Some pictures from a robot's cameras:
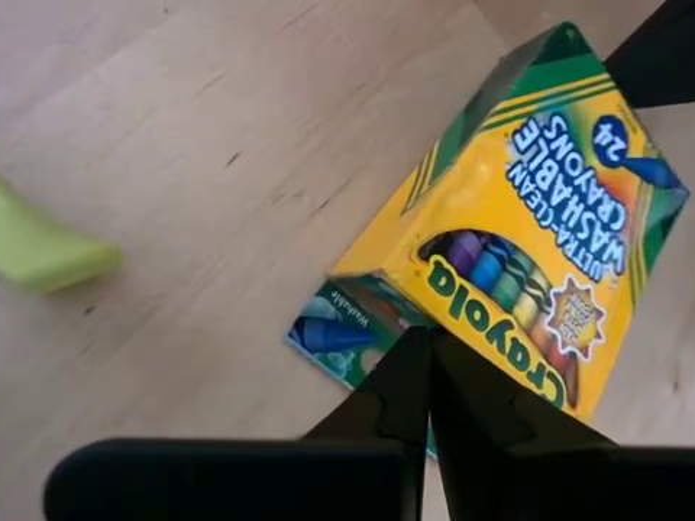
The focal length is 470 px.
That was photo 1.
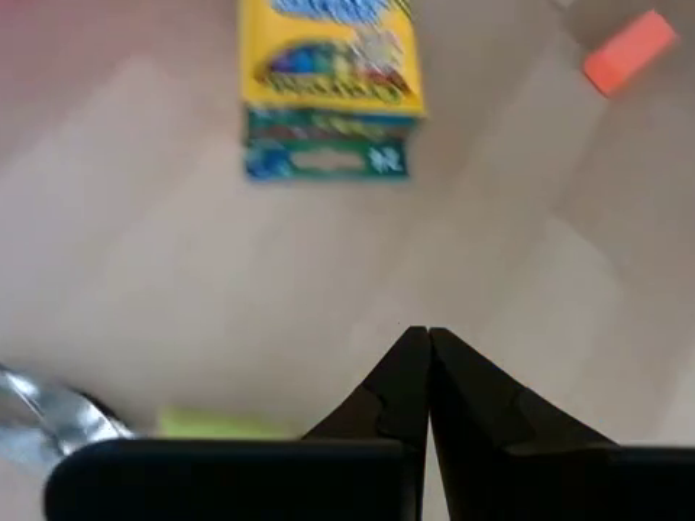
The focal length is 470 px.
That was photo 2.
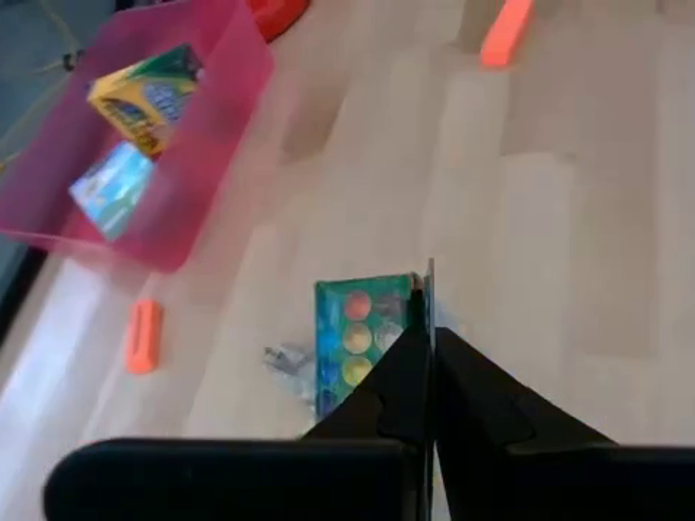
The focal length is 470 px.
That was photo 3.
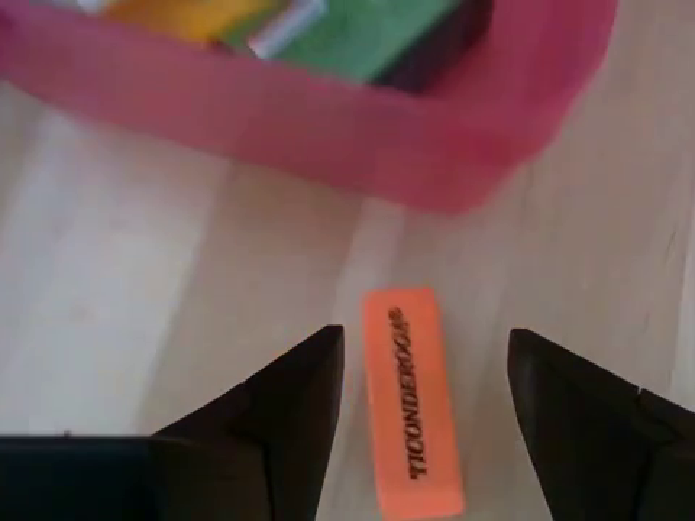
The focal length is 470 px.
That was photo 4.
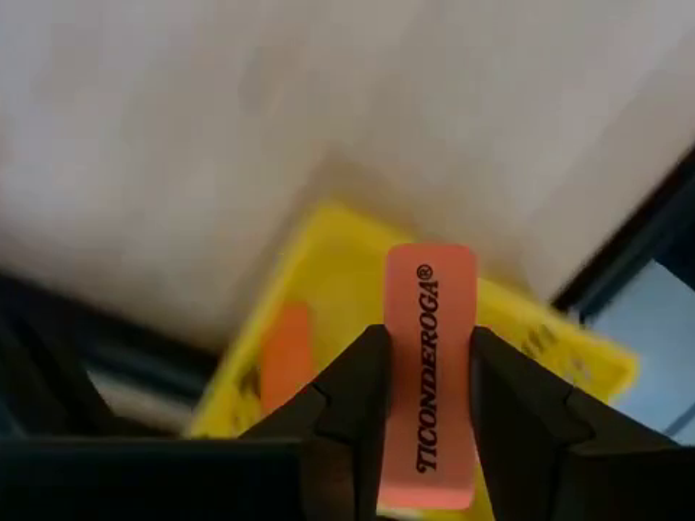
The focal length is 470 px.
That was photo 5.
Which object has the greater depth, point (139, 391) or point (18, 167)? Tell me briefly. Point (139, 391), by depth.
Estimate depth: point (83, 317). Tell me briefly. Close to 7.7 inches.
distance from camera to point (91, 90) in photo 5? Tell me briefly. Roughly 6.5 inches from the viewpoint.
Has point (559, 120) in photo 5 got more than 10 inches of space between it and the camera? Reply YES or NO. NO.
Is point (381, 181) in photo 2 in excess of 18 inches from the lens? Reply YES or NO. NO.
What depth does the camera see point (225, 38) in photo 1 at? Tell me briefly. 4.8 inches.
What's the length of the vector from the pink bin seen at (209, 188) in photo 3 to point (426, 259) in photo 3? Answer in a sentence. The distance is about 8.1 inches.
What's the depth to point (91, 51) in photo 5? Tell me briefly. Depth: 6.3 inches.
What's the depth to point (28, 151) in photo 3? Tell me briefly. Roughly 17.6 inches.
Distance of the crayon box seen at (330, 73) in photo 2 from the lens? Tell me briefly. Somewhere near 7.4 inches.
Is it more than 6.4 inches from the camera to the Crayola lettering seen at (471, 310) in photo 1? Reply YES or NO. NO.
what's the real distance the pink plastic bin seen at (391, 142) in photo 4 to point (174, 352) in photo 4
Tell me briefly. Estimated: 3.6 inches.
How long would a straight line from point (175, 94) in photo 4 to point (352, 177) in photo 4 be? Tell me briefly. Around 1.9 inches, point to point.
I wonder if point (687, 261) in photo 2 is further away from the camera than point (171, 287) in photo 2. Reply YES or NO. YES.
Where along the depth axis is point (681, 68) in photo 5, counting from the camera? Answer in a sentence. Point (681, 68) in photo 5 sits about 7.4 inches away.
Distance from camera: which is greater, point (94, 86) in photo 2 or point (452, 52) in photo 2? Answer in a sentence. Point (452, 52) in photo 2 lies farther out.
